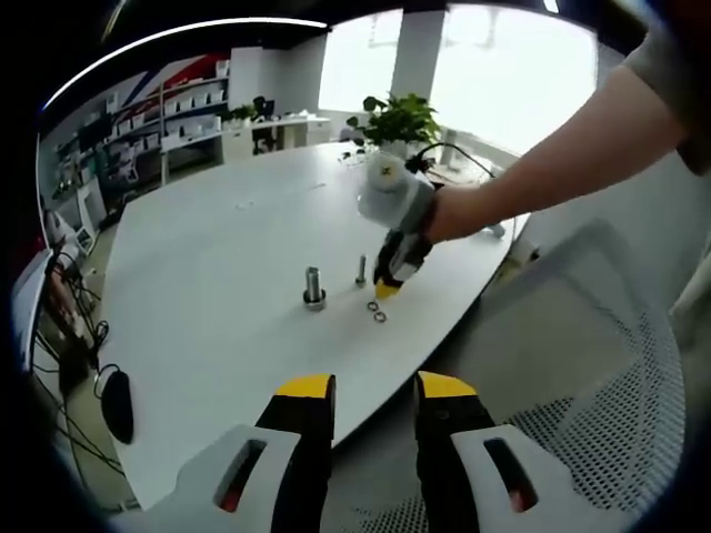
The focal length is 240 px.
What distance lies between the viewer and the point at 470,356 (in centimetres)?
31.0

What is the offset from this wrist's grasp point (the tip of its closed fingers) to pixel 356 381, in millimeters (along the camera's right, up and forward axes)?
(-15, -86, 143)

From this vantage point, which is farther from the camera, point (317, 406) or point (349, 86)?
point (349, 86)

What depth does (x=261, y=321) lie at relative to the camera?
12.42 inches

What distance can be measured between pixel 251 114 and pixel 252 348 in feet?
12.057

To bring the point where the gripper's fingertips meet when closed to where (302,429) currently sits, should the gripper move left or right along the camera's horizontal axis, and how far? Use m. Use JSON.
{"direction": "left", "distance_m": 0.020}

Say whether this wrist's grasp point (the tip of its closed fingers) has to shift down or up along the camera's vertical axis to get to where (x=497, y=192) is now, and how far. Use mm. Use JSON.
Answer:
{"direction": "up", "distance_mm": 131}

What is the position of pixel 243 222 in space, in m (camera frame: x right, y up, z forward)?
(-0.312, 0.119, 0.516)

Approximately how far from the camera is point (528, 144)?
1978mm

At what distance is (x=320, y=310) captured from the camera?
346mm

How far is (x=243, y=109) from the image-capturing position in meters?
2.445

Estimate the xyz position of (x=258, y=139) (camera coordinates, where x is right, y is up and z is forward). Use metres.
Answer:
(-1.932, 2.267, 3.284)

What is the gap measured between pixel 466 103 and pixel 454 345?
3090mm

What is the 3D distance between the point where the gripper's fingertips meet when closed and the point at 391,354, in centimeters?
19.1

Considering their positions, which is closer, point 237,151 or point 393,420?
point 393,420

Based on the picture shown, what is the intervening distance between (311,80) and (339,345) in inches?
202.21

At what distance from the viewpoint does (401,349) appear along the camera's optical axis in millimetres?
310

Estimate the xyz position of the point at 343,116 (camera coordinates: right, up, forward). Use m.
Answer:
(-0.466, 2.733, 3.511)

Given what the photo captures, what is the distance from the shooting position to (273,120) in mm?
2781

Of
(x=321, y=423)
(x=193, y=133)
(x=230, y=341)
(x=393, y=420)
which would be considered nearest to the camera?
(x=321, y=423)

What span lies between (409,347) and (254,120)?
386.7cm

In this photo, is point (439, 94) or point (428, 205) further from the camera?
point (439, 94)

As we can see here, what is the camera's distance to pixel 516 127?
6.465 ft

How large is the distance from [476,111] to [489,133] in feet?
1.094

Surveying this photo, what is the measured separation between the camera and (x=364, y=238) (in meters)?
0.507

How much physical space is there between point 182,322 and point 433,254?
497 millimetres

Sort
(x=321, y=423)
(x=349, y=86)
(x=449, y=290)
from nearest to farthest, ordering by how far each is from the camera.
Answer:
(x=321, y=423) < (x=449, y=290) < (x=349, y=86)
